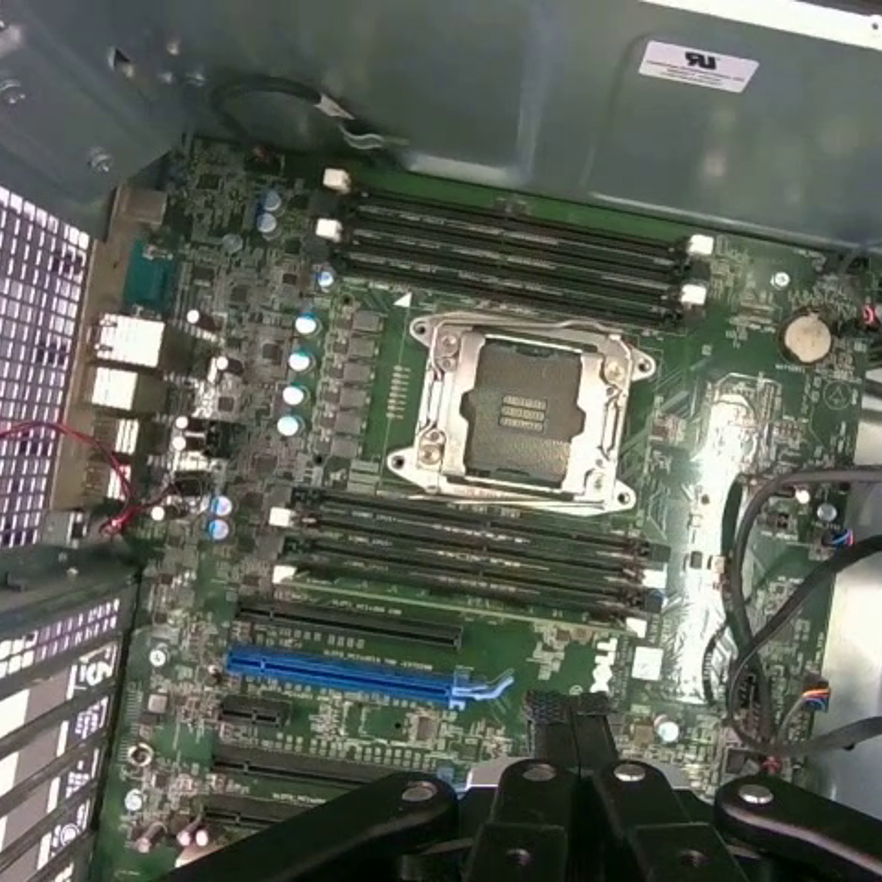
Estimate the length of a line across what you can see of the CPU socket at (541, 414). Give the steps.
True span ≈ 8.3 cm
Edge pixels: (424, 397), (622, 427)
Span in pixels = sqrt((622 - 424)^2 + (427 - 397)^2) = 200 px
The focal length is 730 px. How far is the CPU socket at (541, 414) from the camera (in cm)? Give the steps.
Depth = focal length * true span / span in pixels = 730 * 8.3 / 200 = 30.3 cm
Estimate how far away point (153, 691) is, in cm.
29.4
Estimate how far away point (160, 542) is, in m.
0.29
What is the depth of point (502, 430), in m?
0.30
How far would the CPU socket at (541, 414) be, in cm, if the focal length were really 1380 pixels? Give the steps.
Depth = focal length * true span / span in pixels = 1380 * 8.3 / 200 = 57.3 cm
